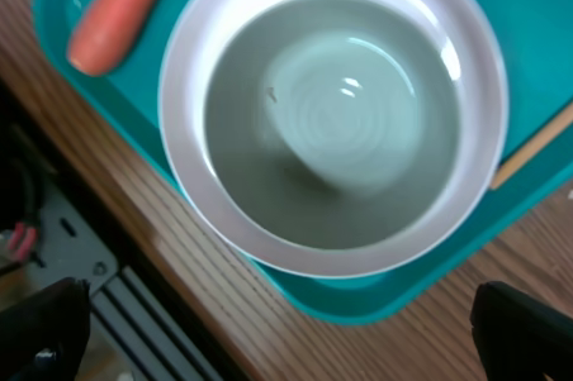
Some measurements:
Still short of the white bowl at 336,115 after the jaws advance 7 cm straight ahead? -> yes
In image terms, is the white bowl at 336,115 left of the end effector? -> no
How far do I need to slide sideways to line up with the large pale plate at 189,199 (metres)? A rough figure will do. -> left by 0.06 m
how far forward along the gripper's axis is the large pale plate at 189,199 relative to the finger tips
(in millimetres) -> 143 mm
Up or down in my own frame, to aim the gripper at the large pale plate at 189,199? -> down
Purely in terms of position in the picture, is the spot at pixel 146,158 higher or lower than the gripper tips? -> higher
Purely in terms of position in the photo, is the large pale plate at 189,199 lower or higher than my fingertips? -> higher
